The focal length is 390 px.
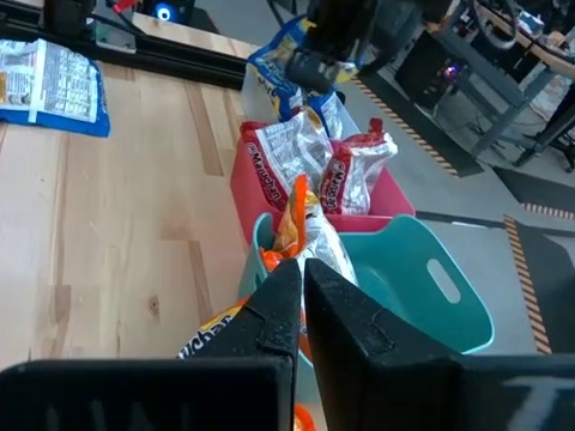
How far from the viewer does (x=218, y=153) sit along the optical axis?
1.571 feet

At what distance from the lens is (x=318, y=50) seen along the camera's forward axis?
423mm

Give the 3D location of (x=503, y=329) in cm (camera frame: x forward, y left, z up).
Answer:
(184.0, -99.3, -52.7)

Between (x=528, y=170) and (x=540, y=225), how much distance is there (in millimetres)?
916

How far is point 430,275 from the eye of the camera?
39.5 centimetres

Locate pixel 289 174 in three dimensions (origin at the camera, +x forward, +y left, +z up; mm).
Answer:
(408, -1, 42)

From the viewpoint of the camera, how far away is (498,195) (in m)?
2.88

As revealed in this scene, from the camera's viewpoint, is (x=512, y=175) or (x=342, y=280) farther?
(x=512, y=175)

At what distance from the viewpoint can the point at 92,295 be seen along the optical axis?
0.30 metres

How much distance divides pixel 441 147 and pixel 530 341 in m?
1.65

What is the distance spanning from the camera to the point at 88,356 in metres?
0.27

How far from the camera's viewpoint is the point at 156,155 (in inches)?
17.01

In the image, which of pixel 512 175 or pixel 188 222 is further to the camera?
pixel 512 175

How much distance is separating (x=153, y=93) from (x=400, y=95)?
3.44 metres

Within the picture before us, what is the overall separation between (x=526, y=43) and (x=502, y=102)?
1.715 ft

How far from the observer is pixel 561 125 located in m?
3.30

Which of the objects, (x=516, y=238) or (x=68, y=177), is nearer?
(x=68, y=177)
